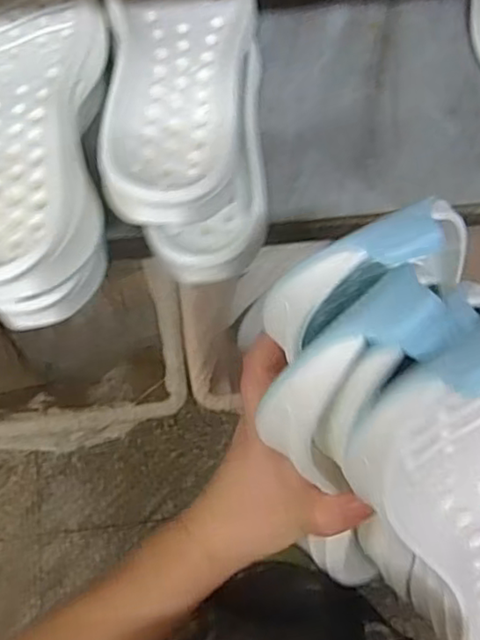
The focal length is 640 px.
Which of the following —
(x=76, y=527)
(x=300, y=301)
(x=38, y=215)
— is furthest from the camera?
(x=76, y=527)

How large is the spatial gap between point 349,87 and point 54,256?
267 mm

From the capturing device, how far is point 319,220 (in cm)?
45.7

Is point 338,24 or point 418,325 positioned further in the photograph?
point 338,24

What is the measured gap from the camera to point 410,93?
1.570 feet

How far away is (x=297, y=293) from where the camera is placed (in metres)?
0.281

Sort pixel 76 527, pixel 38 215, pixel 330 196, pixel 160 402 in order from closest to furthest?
pixel 38 215 < pixel 330 196 < pixel 160 402 < pixel 76 527

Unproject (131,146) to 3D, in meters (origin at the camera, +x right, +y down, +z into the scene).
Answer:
(-0.065, -0.104, 0.374)

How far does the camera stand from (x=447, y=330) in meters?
0.225

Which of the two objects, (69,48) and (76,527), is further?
(76,527)

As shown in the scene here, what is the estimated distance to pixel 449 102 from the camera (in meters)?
0.477

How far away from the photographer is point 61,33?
422mm

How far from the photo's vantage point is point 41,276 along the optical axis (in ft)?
1.164

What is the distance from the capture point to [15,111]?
40.4 cm

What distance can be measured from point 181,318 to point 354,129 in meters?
0.449

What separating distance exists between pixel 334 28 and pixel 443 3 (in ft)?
0.298

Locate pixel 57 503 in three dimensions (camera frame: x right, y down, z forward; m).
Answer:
(-0.376, 0.373, 1.345)

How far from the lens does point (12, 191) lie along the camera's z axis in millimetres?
378

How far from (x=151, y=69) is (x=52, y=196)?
112 millimetres

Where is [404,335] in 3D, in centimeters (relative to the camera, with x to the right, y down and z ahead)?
(5.9, 0.5, 23.2)

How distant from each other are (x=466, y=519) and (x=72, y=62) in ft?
1.131

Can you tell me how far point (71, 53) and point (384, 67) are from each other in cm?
23.8

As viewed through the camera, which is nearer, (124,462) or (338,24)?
(338,24)
